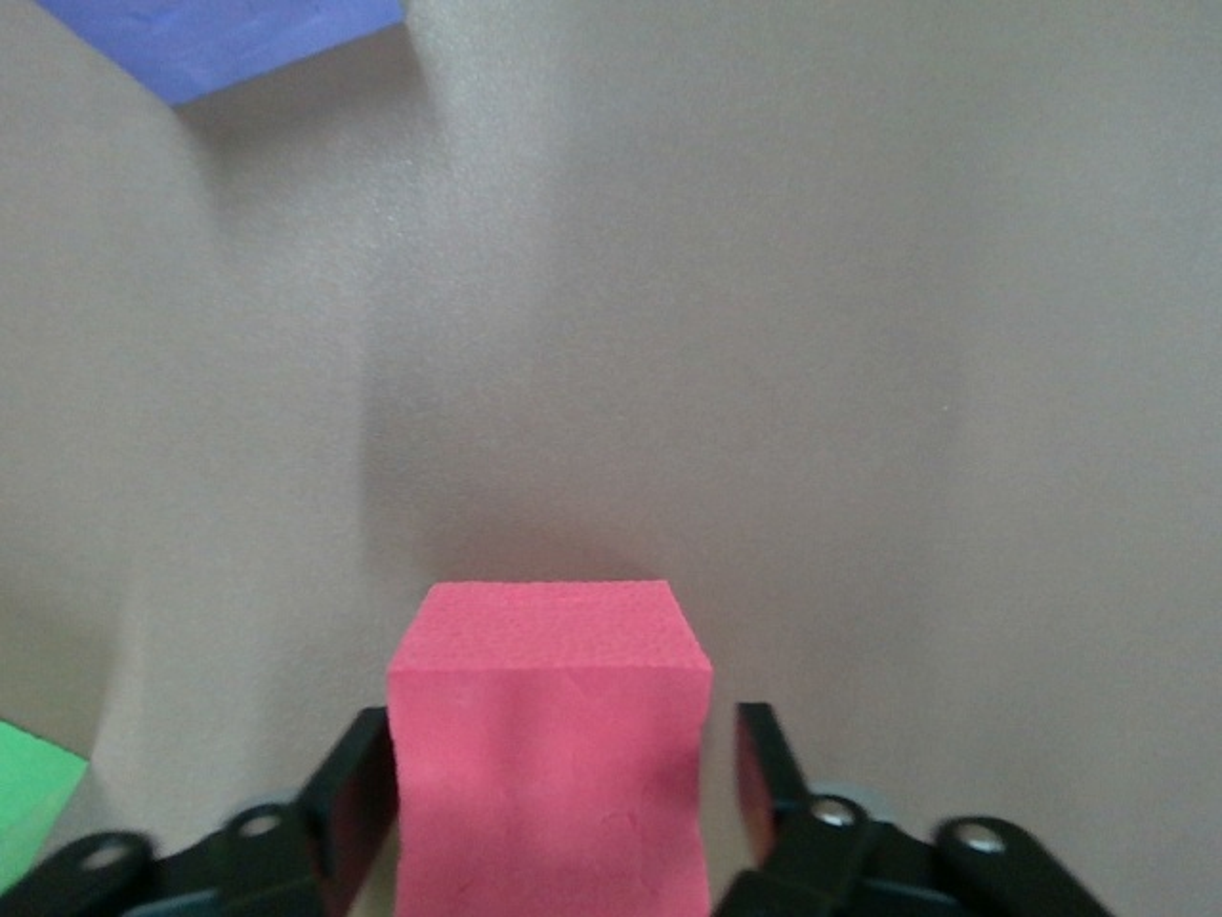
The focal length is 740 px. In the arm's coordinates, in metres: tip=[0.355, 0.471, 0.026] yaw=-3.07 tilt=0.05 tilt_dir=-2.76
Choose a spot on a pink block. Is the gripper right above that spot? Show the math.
Pink block: at (548, 702)
Where the gripper would land: (566, 730)
Error right in the picture: about -0.003 m
Error up in the picture: about 0.020 m
Picture right, in the arm's axes = (cos(yaw), sin(yaw)) = (cos(-3.07), sin(-3.07)) = (-0.997, -0.072)
Picture up, in the arm's axes = (-sin(yaw), cos(yaw)) = (0.072, -0.997)
Move = error right * picture right + error up * picture up = -0.003 * (-0.997, -0.072) + 0.020 * (0.072, -0.997) = (0.004, -0.020) m
Goal = tip + move = (0.355, 0.471) + (0.004, -0.020) = (0.359, 0.451) m
Length of the move = sqrt(0.004^2 + (-0.020)^2) = 0.02040 m
Lined up (within 0.02 m)? 0.02040 >= 0.02, so no
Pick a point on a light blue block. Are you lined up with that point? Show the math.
Light blue block: at (188, 48)
Where the gripper would land: (566, 730)
Error right in the picture: about -0.078 m
Error up in the picture: about 0.149 m
Picture right, in the arm's axes = (cos(yaw), sin(yaw)) = (cos(-3.07), sin(-3.07)) = (-0.997, -0.072)
Picture up, in the arm's axes = (-sin(yaw), cos(yaw)) = (0.072, -0.997)
Move = error right * picture right + error up * picture up = -0.078 * (-0.997, -0.072) + 0.149 * (0.072, -0.997) = (0.088, -0.143) m
Goal = tip + move = (0.355, 0.471) + (0.088, -0.143) = (0.443, 0.328) m
Length of the move = sqrt(0.088^2 + (-0.143)^2) = 0.168 m
Lined up (within 0.02 m)? 0.168 >= 0.02, so no
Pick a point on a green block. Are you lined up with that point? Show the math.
Green block: at (41, 774)
Where the gripper would land: (566, 730)
Error right in the picture: about -0.124 m
Error up in the picture: about -0.013 m
Picture right, in the arm's axes = (cos(yaw), sin(yaw)) = (cos(-3.07), sin(-3.07)) = (-0.997, -0.072)
Picture up, in the arm's axes = (-sin(yaw), cos(yaw)) = (0.072, -0.997)
Move = error right * picture right + error up * picture up = -0.124 * (-0.997, -0.072) + (-0.013) * (0.072, -0.997) = (0.123, 0.022) m
Goal = tip + move = (0.355, 0.471) + (0.123, 0.022) = (0.478, 0.493) m
Length of the move = sqrt(0.123^2 + 0.022^2) = 0.125 m
Lined up (within 0.02 m)? 0.125 >= 0.02, so no
